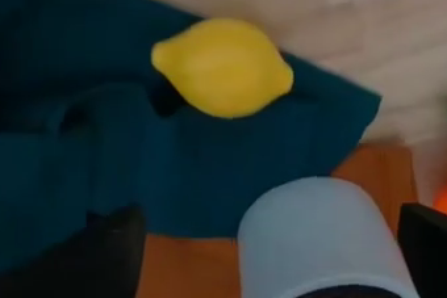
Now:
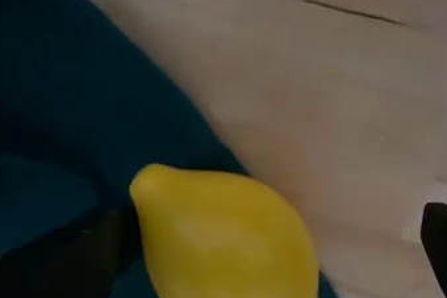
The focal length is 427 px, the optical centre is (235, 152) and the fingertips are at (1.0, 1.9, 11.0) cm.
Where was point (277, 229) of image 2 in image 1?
[242, 38]
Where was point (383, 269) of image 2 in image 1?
[333, 31]
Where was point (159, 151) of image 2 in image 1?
[155, 37]
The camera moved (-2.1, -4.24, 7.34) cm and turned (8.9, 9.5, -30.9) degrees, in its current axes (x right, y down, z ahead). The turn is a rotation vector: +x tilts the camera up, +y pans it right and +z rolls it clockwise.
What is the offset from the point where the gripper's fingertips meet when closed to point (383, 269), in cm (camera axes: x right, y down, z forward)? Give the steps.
In image 1: (333, 31)
Lens distortion: small
With the camera's turn undone = (333, 31) rotated by (-8.9, -9.5, 30.9) degrees = (291, 145)
Parallax in y = 145 - 269 = -124 px
Pixels from centre = 145 - 152 = -7 px
Depth = (focal length * move down - pixels from centre * move ahead) / parallax = (427 * (-4.24) - (-7) * 7.34) / (-124) = (-1810.48 - (-51.38)) / (-124) = -1759.1 / (-124) = 14.2 cm
Right of the camera = (x - centre x) * depth / focal length = (383 - 235) * 14.2 / 427 = 4.9 cm
Down from the camera = (y - centre y) * depth / focal length = (269 - 152) * 14.2 / 427 = 3.9 cm
Offset = (right, down, depth) - fingertips = (4.9, 3.9, 14.2) - (1.0, 1.9, 11.0) = (3.9, 2.0, 3.2) cm
Between the fingers? no
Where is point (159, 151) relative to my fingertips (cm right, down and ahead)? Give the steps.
In image 1: (155, 37)
Lens distortion: small
With the camera's turn undone = (155, 37) rotated by (-8.9, -9.5, 30.9) degrees = (141, 57)
Parallax in y = 57 - 151 = -94 px
Pixels from centre = 57 - 152 = -95 px
Depth = (focal length * move down - pixels from centre * move ahead) / parallax = (427 * (-4.24) - (-95) * 7.34) / (-94) = (-1810.48 - (-697.3)) / (-94) = -1113.18 / (-94) = 11.8 cm
Right of the camera = (x - centre x) * depth / focal length = (159 - 235) * 11.8 / 427 = -2.1 cm
Down from the camera = (y - centre y) * depth / focal length = (151 - 152) * 11.8 / 427 = 0.0 cm
Offset = (right, down, depth) - fingertips = (-2.1, 0.0, 11.8) - (1.0, 1.9, 11.0) = (-3.1, -1.9, 0.8) cm
Between the fingers? maybe
